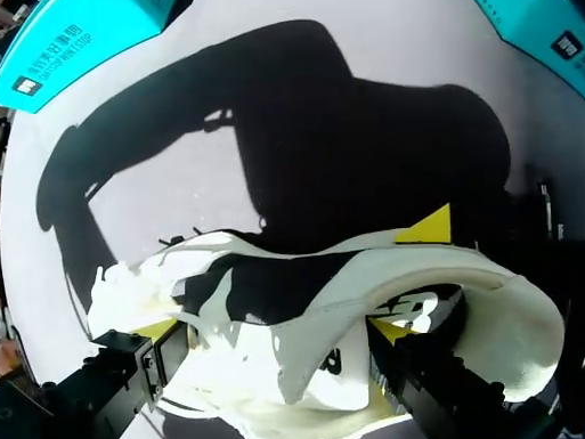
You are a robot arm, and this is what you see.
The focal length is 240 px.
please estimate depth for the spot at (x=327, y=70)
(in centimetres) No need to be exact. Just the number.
17

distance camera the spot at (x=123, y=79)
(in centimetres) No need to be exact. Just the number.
19

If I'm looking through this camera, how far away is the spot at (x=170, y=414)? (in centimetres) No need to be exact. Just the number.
17

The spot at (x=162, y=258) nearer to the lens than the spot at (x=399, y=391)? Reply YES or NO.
NO.

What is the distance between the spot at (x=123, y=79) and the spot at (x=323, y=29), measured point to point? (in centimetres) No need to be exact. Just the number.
22

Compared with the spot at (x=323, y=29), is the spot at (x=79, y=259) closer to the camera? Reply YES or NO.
NO.

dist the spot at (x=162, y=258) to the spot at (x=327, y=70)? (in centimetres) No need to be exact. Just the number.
18

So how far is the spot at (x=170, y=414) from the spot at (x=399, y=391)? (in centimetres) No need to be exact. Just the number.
26

